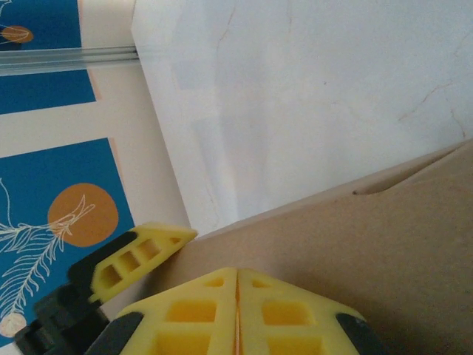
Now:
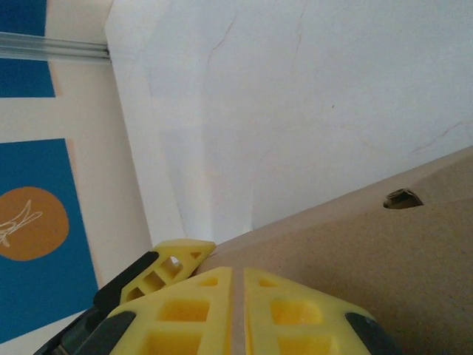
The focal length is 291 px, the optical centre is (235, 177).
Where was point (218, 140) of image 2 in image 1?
[233, 126]
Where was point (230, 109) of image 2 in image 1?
[240, 95]
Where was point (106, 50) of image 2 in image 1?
[135, 51]
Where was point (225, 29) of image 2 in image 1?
[227, 19]
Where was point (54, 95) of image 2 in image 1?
[95, 100]
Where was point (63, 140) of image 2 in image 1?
[106, 139]
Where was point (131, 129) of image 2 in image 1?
[163, 122]
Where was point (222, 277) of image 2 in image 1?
on the gripper
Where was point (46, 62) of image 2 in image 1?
[85, 70]
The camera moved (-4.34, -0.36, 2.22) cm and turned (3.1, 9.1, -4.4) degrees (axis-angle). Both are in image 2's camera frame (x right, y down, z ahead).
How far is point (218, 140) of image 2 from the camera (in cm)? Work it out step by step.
In image 1: (233, 126)
Lens distortion: small
Without the rotation = (233, 126) rotated by (-3.1, -9.1, 4.4) degrees = (190, 140)
Shift in x = 190 − 218 = -28 px
Pixels from centre = 190 − 235 = -45 px
Depth = (focal length × move right − pixels from centre × move ahead) / shift = (291 × (-4.34) − (-45) × 2.22) / (-28) = (-1262.94 − (-99.9)) / (-28) = -1163.04 / (-28) = 41.5 cm
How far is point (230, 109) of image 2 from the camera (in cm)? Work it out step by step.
In image 1: (240, 95)
Lens distortion: small
Without the rotation = (240, 95) rotated by (-3.1, -9.1, 4.4) degrees = (199, 110)
Shift in x = 199 − 230 = -31 px
Pixels from centre = 199 − 235 = -36 px
Depth = (focal length × move right − pixels from centre × move ahead) / shift = (291 × (-4.34) − (-36) × 2.22) / (-31) = (-1262.94 − (-79.92)) / (-31) = -1183.02 / (-31) = 38.2 cm
